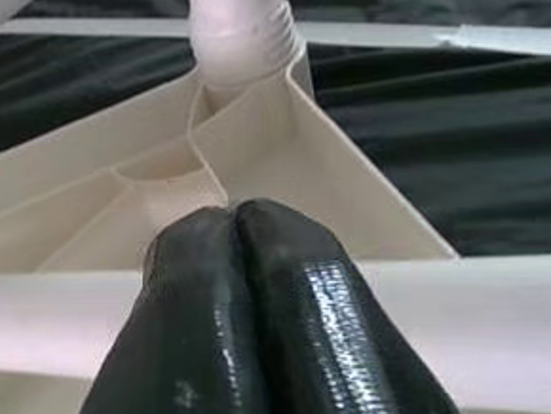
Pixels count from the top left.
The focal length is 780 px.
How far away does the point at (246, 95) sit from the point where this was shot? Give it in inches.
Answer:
I'd say 14.9 in.
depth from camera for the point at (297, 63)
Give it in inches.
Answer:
I'd say 15.5 in.
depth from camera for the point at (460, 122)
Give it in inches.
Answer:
I'd estimate 15.5 in.
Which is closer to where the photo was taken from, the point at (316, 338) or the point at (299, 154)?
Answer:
It's the point at (316, 338).
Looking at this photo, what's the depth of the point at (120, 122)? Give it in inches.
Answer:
That's 15.1 in.
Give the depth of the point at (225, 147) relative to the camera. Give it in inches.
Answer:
Maybe 14.4 in.
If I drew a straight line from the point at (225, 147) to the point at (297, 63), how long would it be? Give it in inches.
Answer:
Around 2.5 in.
